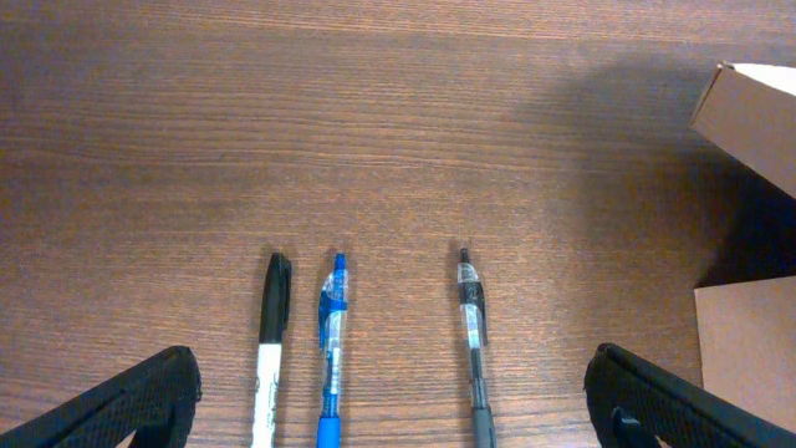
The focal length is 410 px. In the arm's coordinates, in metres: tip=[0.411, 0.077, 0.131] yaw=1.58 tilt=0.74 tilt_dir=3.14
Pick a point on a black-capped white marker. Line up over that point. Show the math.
Black-capped white marker: pixel (277, 278)
Going straight down, the gripper lands at: (392, 353)
Gap right in the picture: about -0.066 m
Gap up in the picture: about 0.041 m
Picture right, in the arm's axes = (cos(yaw), sin(yaw)) = (cos(1.58), sin(1.58)) = (-0.009, 1.000)
Picture up, in the arm's axes = (-sin(yaw), cos(yaw)) = (-1.000, -0.009)
Move = gap right * picture right + gap up * picture up = -0.066 * (-0.009, 1.000) + 0.041 * (-1.000, -0.009) = (-0.040, -0.066) m
New position = tip + move = (0.411, 0.077) + (-0.040, -0.066) = (0.371, 0.011) m
Distance to move = sqrt((-0.040)^2 + (-0.066)^2) = 0.077 m
Lined up before the move (within 0.02 m)? 0.077 >= 0.02, so no
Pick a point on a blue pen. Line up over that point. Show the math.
Blue pen: pixel (332, 305)
Going straight down, the gripper lands at: (392, 353)
Gap right in the picture: about -0.034 m
Gap up in the picture: about 0.025 m
Picture right, in the arm's axes = (cos(yaw), sin(yaw)) = (cos(1.58), sin(1.58)) = (-0.009, 1.000)
Picture up, in the arm's axes = (-sin(yaw), cos(yaw)) = (-1.000, -0.009)
Move = gap right * picture right + gap up * picture up = -0.034 * (-0.009, 1.000) + 0.025 * (-1.000, -0.009) = (-0.025, -0.034) m
New position = tip + move = (0.411, 0.077) + (-0.025, -0.034) = (0.386, 0.043) m
Distance to move = sqrt((-0.025)^2 + (-0.034)^2) = 0.042 m
Lined up before the move (within 0.02 m)? 0.042 >= 0.02, so no
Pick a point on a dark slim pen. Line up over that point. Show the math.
Dark slim pen: pixel (470, 290)
Going straight down, the gripper lands at: (392, 353)
Gap right in the picture: about 0.044 m
Gap up in the picture: about 0.036 m
Picture right, in the arm's axes = (cos(yaw), sin(yaw)) = (cos(1.58), sin(1.58)) = (-0.009, 1.000)
Picture up, in the arm's axes = (-sin(yaw), cos(yaw)) = (-1.000, -0.009)
Move = gap right * picture right + gap up * picture up = 0.044 * (-0.009, 1.000) + 0.036 * (-1.000, -0.009) = (-0.036, 0.044) m
New position = tip + move = (0.411, 0.077) + (-0.036, 0.044) = (0.375, 0.121) m
Distance to move = sqrt((-0.036)^2 + 0.044^2) = 0.057 m
Lined up before the move (within 0.02 m)? 0.057 >= 0.02, so no
